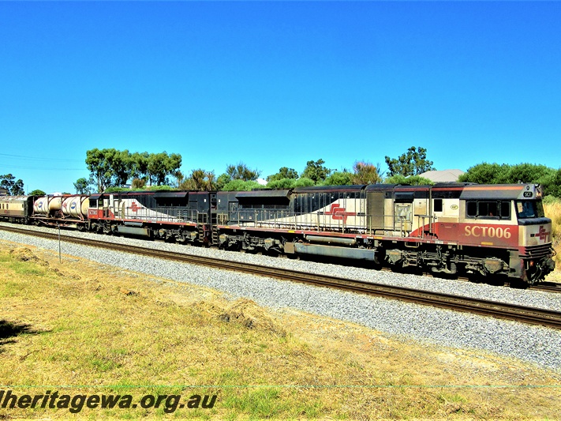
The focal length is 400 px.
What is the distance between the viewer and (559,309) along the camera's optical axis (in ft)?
39.6

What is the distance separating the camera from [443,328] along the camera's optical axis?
10176 mm

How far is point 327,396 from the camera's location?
585 cm

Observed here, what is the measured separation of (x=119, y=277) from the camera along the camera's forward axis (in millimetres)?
16443

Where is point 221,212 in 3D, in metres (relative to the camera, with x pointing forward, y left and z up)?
(25.54, 3.81, -0.10)

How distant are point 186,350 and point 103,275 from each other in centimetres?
1088

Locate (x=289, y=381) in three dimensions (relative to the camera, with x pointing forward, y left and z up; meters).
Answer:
(6.35, -0.14, -2.72)

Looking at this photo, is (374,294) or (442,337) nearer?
(442,337)

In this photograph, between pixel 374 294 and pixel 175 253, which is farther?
pixel 175 253

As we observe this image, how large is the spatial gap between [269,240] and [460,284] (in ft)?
34.1

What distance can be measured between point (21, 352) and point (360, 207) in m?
15.0

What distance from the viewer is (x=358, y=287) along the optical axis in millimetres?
14357

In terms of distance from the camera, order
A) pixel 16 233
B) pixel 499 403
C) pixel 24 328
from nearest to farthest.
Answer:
pixel 499 403
pixel 24 328
pixel 16 233

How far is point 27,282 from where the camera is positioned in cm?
1300

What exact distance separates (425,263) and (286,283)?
6182mm

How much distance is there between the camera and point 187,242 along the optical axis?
2840cm

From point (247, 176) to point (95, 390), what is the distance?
194 ft

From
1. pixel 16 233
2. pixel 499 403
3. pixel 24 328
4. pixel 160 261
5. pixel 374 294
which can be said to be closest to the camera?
pixel 499 403

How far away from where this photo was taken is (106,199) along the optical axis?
3484 centimetres

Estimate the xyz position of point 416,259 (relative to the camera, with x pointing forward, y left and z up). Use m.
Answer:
(16.90, -5.69, -2.06)

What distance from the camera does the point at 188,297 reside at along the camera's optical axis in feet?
43.6

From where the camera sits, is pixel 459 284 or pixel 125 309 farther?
pixel 459 284

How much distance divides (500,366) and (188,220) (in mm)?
22523
